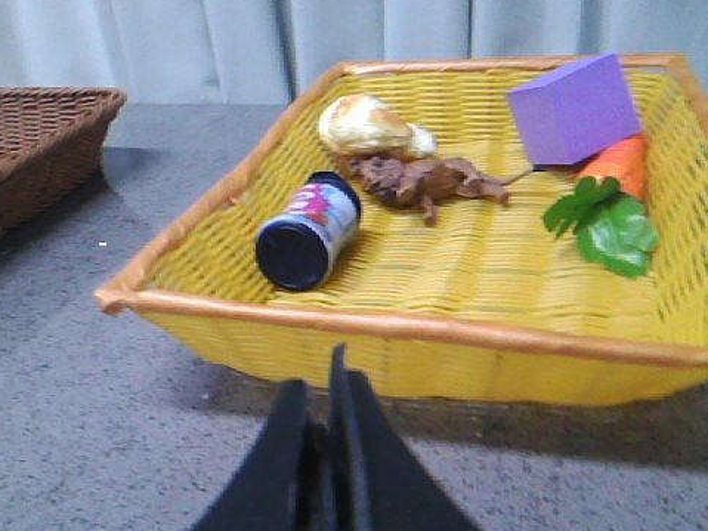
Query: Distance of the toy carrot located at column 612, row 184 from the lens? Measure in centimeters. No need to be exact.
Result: I'd estimate 45 centimeters.
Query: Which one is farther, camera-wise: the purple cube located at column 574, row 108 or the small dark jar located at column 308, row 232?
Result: I'd go with the purple cube.
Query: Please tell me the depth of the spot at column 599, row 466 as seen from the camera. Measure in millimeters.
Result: Estimated at 318 millimeters.
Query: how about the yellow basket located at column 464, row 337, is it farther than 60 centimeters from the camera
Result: no
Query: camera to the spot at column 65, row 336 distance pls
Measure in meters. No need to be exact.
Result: Roughly 0.43 meters from the viewpoint.
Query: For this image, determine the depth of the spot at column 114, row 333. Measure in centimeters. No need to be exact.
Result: Approximately 43 centimeters.
